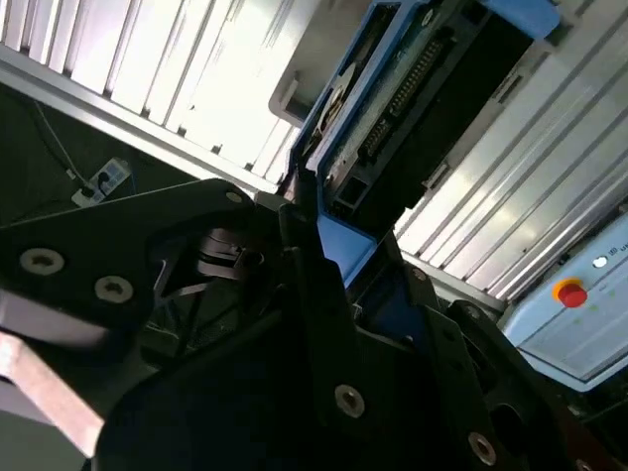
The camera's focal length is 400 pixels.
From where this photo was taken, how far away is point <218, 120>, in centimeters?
41.2
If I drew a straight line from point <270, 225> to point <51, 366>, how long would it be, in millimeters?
64
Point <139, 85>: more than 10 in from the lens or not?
yes
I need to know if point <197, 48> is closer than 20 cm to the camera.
no
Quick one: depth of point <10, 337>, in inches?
2.4
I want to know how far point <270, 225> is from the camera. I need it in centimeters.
11.2
